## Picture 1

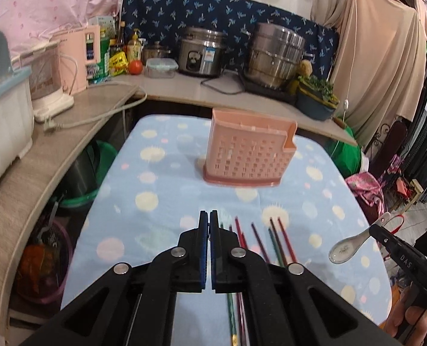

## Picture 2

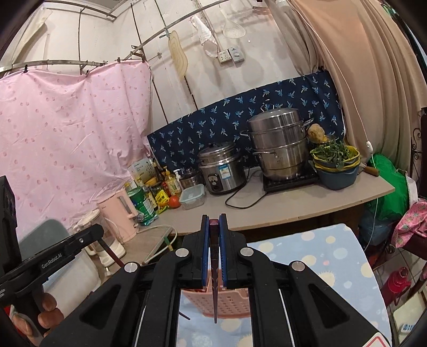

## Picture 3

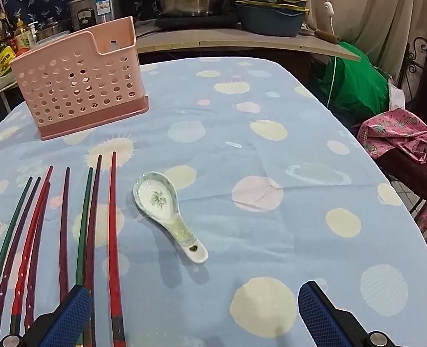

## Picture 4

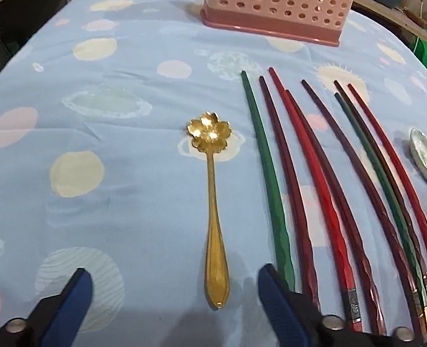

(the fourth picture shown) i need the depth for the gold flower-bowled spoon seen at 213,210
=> 151 millimeters
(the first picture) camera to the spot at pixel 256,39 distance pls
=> 688 millimeters
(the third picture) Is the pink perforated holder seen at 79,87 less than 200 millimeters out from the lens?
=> no
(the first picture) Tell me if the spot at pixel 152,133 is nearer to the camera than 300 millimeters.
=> no
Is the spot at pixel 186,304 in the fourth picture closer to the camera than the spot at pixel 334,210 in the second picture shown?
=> yes
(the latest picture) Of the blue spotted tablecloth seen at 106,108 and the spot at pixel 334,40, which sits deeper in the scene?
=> the spot at pixel 334,40
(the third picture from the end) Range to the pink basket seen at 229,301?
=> 275 millimeters
